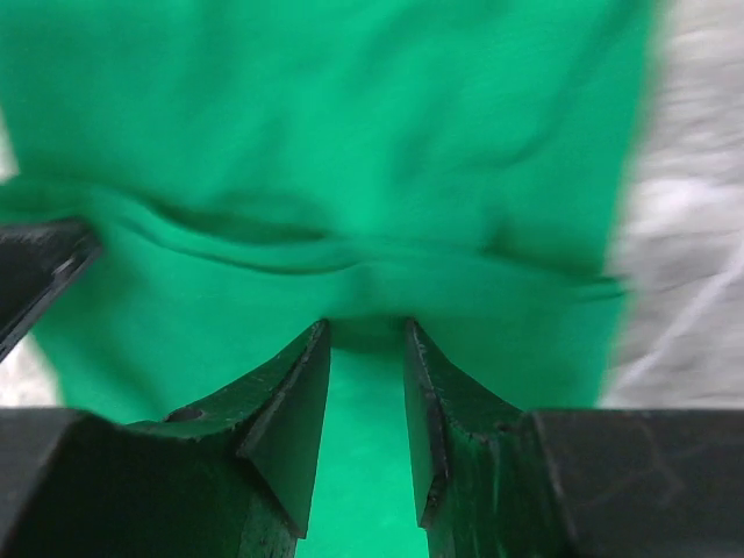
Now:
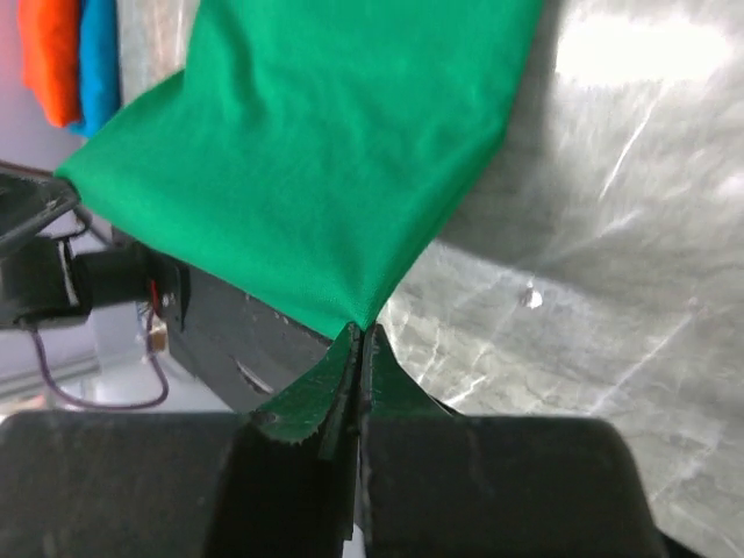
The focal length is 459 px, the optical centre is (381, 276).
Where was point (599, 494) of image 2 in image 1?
on the gripper
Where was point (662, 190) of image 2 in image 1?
out of view
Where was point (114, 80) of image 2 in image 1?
out of view
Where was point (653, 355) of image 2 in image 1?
out of view
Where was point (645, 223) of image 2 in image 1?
out of view
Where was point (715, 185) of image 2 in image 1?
out of view
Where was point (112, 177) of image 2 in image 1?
out of view
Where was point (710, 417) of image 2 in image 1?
out of view
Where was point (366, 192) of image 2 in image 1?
out of view
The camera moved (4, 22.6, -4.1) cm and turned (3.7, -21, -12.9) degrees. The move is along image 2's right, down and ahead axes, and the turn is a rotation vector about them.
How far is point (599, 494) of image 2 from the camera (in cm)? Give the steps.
Same point in image 1: it moves with the camera, so can't triangulate
Estimated depth ≈ 3.0 cm
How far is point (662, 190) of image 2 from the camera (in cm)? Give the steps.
Same point in image 1: out of view, so can't triangulate
Estimated depth ≈ 15.6 cm
